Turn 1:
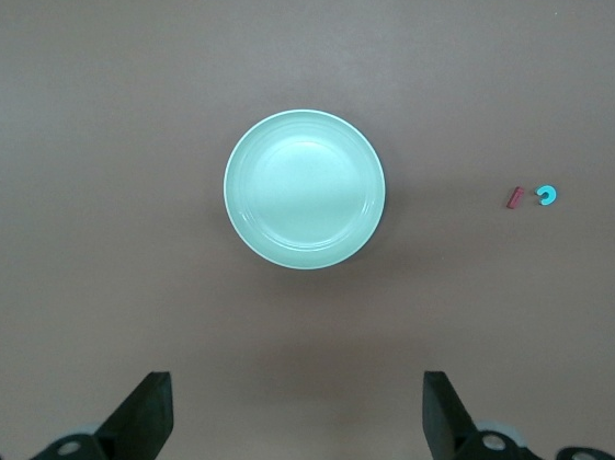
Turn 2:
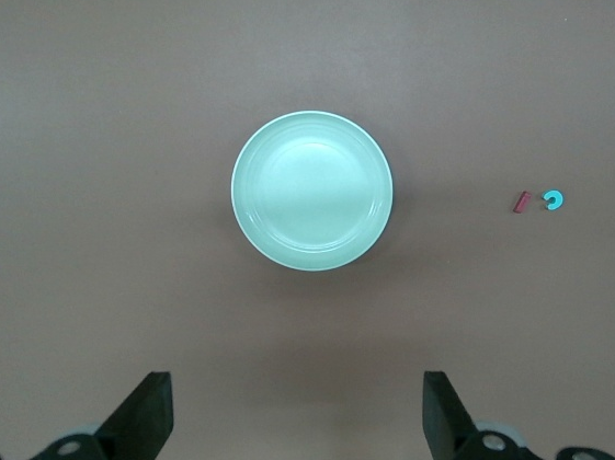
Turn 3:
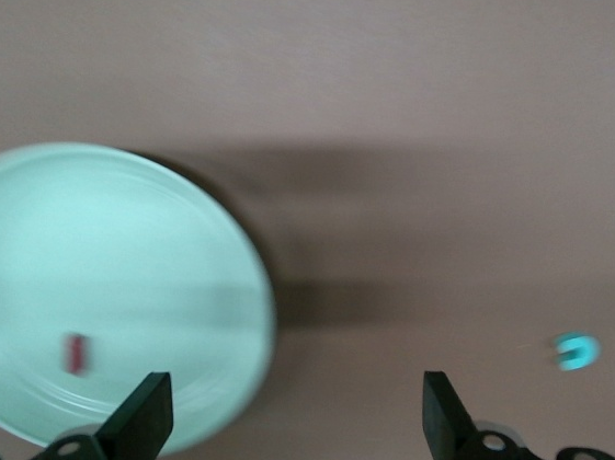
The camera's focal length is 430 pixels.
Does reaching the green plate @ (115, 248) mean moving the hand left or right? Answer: From what I can see, left.
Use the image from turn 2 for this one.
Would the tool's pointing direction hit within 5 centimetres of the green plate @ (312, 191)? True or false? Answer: false
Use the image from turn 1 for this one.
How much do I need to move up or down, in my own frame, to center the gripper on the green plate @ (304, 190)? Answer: I'd say 6.8 centimetres up.
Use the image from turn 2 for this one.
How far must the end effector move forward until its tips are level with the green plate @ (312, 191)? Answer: Close to 38.2 centimetres.
